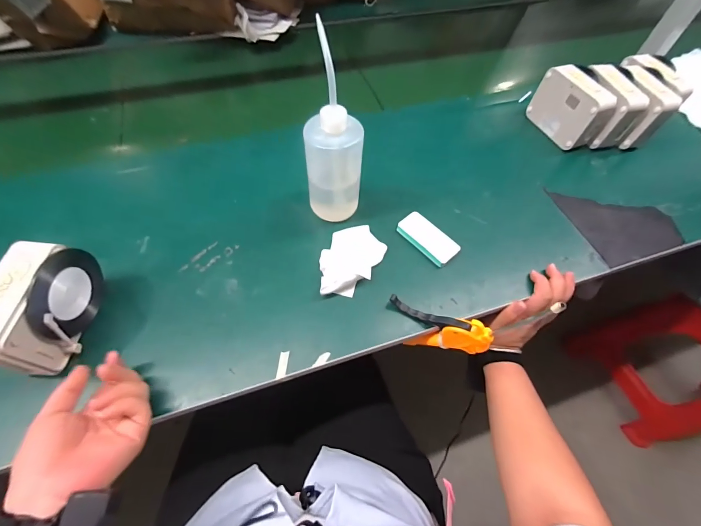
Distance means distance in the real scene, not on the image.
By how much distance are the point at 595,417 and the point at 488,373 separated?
3.038ft

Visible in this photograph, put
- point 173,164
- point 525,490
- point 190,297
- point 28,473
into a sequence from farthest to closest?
1. point 173,164
2. point 190,297
3. point 525,490
4. point 28,473

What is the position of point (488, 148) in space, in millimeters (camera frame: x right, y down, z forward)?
(253, -210, 606)

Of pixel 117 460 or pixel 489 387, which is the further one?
pixel 489 387

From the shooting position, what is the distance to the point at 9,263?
0.338 meters

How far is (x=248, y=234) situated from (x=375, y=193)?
210 millimetres

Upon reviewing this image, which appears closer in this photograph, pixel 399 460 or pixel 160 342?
pixel 160 342

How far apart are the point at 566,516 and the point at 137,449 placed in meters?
0.413

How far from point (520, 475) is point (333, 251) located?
341mm

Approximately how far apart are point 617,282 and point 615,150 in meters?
0.678

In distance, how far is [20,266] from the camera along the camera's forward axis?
33.9cm

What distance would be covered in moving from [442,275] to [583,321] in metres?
1.044

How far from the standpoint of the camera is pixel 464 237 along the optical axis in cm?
51.6

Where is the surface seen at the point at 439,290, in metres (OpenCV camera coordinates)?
(0.125, 0.038, 0.464)

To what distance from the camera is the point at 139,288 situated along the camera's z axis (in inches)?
17.15

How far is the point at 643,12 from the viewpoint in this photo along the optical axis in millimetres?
1321

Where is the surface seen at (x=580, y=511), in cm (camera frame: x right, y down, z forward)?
(21.9, 23.8, 31.6)

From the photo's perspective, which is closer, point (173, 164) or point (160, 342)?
point (160, 342)

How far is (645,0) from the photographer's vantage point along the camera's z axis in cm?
130.7

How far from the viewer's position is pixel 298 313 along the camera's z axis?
43.3 cm

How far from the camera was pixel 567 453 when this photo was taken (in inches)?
14.55

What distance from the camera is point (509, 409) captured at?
420 millimetres

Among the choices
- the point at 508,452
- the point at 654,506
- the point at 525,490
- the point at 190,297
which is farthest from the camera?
the point at 654,506
